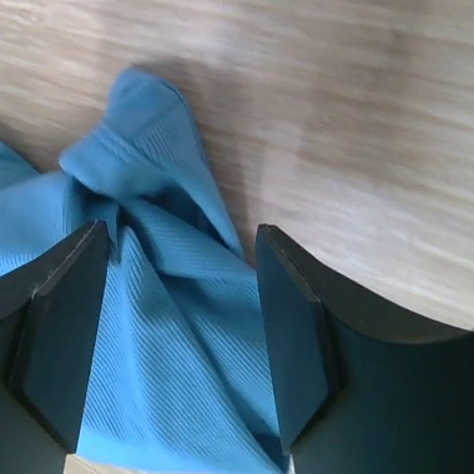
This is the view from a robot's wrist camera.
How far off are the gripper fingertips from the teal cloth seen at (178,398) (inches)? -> 2.9 inches.
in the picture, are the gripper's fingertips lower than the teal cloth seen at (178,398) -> No.
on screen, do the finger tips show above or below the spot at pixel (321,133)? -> Below.
